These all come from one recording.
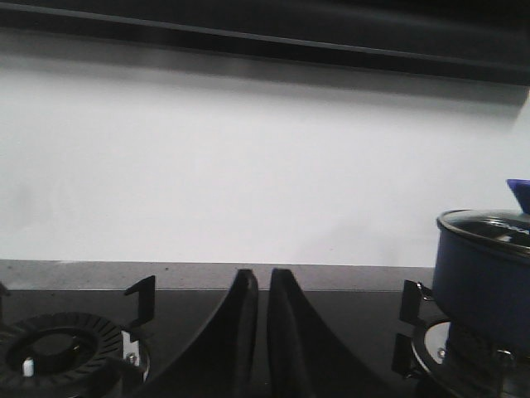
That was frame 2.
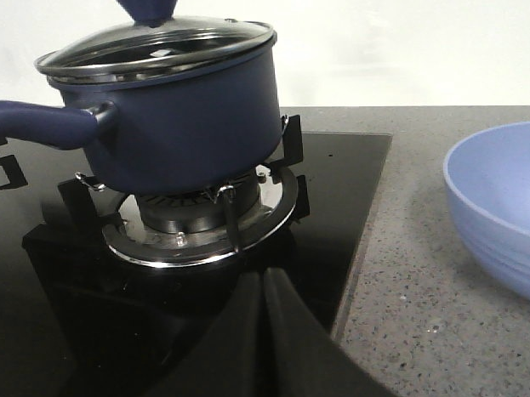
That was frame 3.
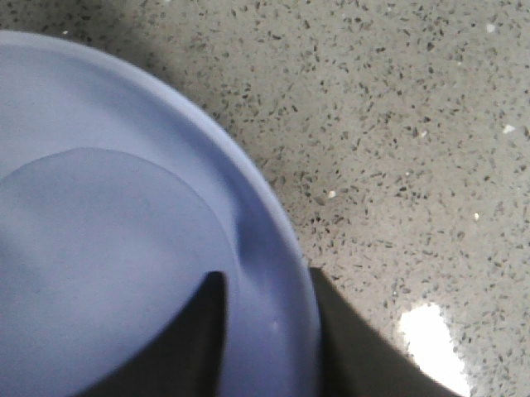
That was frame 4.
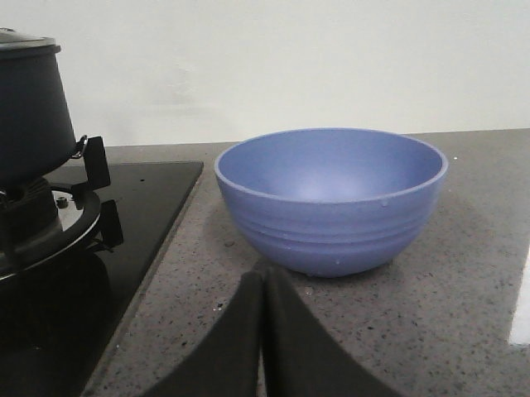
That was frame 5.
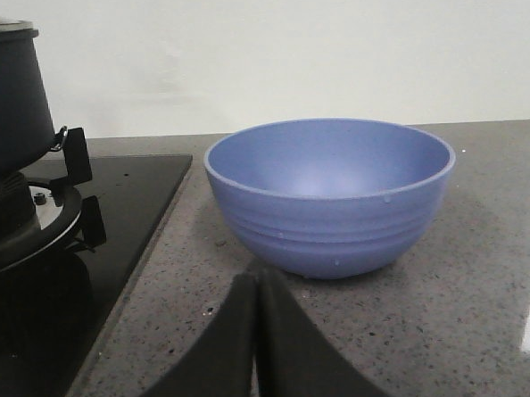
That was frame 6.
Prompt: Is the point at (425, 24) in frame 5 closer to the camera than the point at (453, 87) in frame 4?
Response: no

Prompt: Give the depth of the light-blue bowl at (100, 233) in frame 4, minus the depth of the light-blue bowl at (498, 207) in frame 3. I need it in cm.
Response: -14.9 centimeters

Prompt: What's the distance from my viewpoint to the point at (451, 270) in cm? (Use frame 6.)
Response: 27.4 centimeters

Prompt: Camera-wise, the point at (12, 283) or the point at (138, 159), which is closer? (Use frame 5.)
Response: the point at (12, 283)

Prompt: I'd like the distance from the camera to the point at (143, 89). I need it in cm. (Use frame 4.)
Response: 11.5 centimeters

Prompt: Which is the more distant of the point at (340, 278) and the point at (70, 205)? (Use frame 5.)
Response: the point at (70, 205)

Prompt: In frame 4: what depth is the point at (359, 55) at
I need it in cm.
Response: 16.4 centimeters

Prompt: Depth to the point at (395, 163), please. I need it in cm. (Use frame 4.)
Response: 16.5 centimeters

